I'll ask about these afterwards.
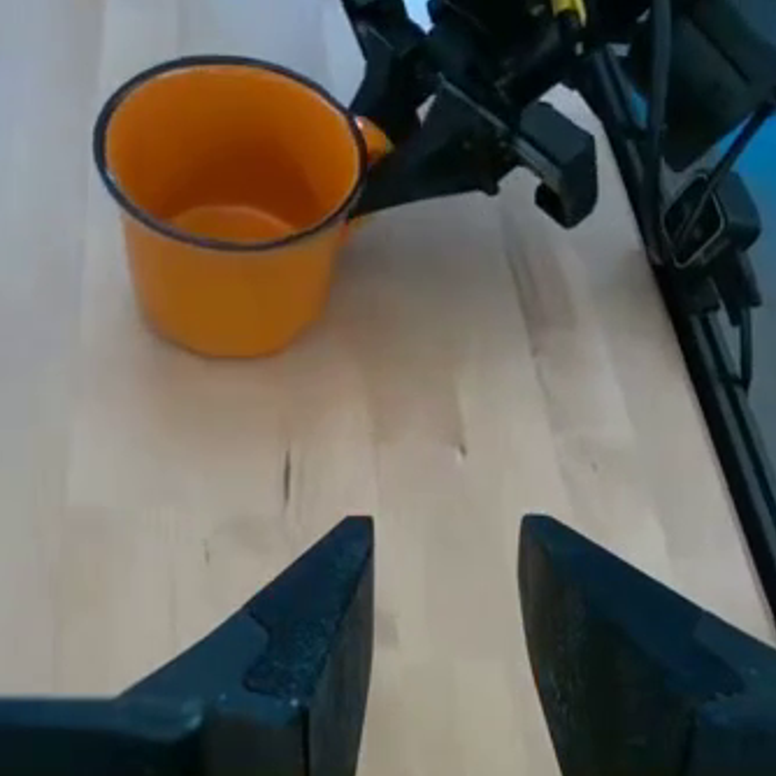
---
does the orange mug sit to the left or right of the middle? Left.
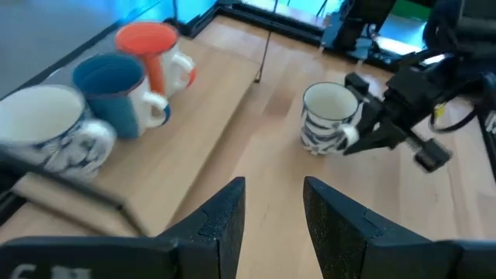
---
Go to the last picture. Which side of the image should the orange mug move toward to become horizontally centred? Right.
